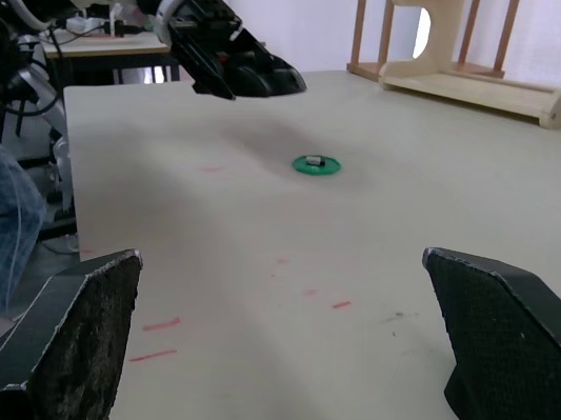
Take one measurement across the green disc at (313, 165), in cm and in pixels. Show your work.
True size ~ 4.7 cm
Edge pixels: (294, 165), (340, 165)
Size in the image = 340 - 294 = 46 px
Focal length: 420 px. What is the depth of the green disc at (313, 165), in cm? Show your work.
Depth = focal length * true size / size in the image = 420 * 4.7 / 46 = 42.9 cm
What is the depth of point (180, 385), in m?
0.18
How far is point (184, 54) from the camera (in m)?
0.35
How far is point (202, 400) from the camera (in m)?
0.18
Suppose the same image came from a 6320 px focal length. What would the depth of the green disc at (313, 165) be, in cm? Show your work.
Depth = focal length * true size / size in the image = 6320 * 4.7 / 46 = 645.7 cm
